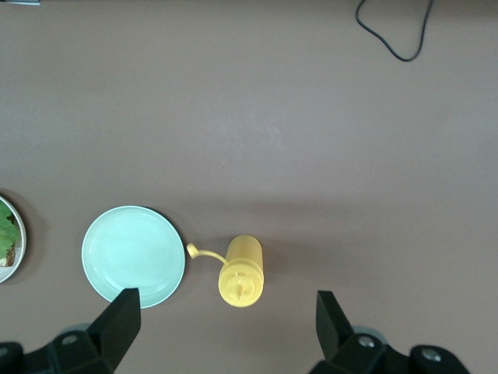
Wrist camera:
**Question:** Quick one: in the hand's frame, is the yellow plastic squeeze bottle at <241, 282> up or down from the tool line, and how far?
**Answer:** down by 9.4 centimeters

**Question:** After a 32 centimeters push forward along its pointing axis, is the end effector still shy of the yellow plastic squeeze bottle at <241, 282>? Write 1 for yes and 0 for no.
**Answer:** 0

